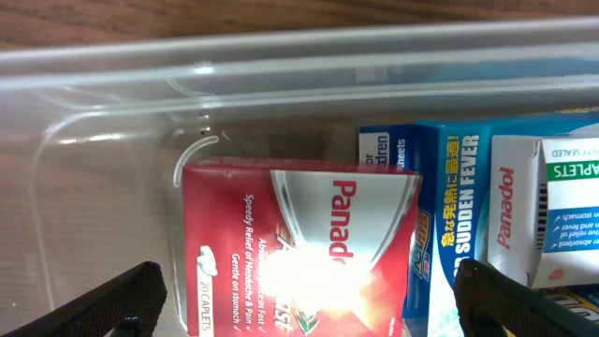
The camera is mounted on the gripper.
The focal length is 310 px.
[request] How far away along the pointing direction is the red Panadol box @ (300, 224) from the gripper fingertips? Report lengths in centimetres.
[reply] 2.0 cm in the pointing direction.
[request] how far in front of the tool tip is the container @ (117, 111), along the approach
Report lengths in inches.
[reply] 2.6 in.
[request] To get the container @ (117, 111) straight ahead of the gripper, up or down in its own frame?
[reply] It's up.
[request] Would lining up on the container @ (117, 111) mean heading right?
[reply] No
